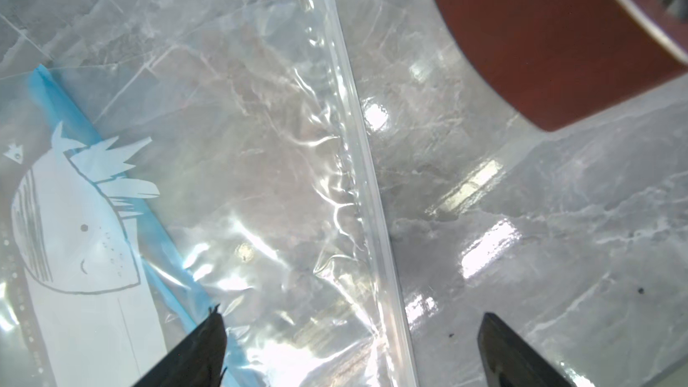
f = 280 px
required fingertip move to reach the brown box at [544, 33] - right by 6.6 cm; up by 8.4 cm; forward by 4.4 cm
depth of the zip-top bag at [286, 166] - 15.9 cm
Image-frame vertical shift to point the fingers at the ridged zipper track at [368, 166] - up
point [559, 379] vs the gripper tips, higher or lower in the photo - lower
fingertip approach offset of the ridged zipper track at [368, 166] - 7.4 cm
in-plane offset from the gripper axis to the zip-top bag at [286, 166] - left by 3.9 cm; up by 1.8 cm
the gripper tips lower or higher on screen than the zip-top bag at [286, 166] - lower
